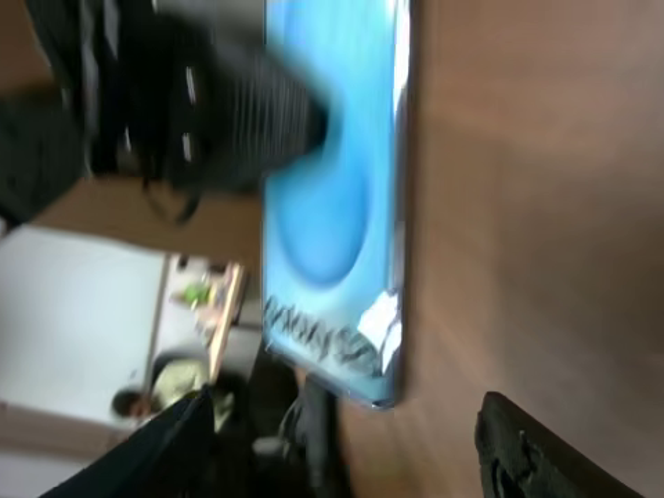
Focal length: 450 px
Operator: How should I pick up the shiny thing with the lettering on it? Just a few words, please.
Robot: Gently, by its edges
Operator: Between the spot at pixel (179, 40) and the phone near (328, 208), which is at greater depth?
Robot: the spot at pixel (179, 40)
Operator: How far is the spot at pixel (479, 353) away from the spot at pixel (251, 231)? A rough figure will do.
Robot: 61 centimeters
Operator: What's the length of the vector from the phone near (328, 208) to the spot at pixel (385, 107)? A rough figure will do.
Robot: 3 centimeters
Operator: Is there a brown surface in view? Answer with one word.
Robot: Yes
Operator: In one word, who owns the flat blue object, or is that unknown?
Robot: Unknown
